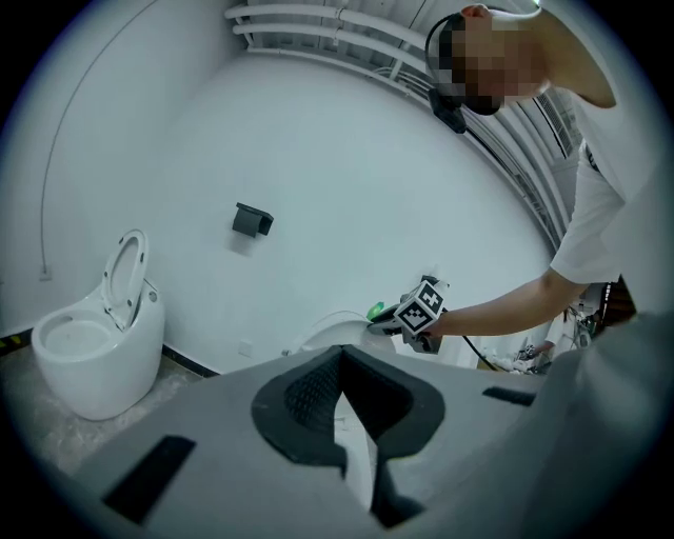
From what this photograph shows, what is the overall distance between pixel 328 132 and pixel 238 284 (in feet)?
3.561

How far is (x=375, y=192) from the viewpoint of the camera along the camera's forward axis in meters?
0.905

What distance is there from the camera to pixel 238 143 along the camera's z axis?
2.445ft

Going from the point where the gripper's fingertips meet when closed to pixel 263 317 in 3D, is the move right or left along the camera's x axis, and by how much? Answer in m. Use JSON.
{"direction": "left", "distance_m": 0.422}

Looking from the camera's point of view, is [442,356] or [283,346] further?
[442,356]

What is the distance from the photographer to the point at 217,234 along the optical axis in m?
0.758

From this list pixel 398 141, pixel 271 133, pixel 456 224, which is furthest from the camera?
pixel 456 224

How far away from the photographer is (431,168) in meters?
0.981

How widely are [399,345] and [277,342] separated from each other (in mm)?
782

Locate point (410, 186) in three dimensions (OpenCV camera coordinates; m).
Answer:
(0.486, -0.544, 0.949)

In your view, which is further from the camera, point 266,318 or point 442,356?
point 442,356

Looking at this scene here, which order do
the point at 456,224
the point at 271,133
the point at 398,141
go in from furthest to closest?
the point at 456,224
the point at 398,141
the point at 271,133

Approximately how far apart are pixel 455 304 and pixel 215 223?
67.96 inches

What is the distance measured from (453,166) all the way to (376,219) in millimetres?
931

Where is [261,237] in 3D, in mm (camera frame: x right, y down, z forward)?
(-414, -164, 806)

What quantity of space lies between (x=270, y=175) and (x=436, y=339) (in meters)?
1.053

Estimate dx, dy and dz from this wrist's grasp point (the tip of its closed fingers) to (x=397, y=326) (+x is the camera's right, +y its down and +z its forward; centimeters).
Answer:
(12.8, 8.3, 22.8)

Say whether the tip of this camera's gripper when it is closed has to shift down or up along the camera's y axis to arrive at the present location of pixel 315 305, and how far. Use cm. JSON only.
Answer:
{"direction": "down", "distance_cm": 16.1}

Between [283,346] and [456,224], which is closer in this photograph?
[283,346]

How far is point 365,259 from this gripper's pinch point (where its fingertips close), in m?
0.819

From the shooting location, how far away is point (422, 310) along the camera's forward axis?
0.281 meters

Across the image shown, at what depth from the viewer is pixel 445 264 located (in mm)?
1023

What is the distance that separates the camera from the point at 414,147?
953 millimetres

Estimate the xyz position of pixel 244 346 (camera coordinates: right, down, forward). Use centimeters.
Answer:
(-54.8, 46.9, 80.1)

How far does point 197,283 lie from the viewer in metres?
0.744

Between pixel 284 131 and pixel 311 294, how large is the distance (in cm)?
103.1

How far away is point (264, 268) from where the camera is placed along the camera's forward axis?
2.671 feet
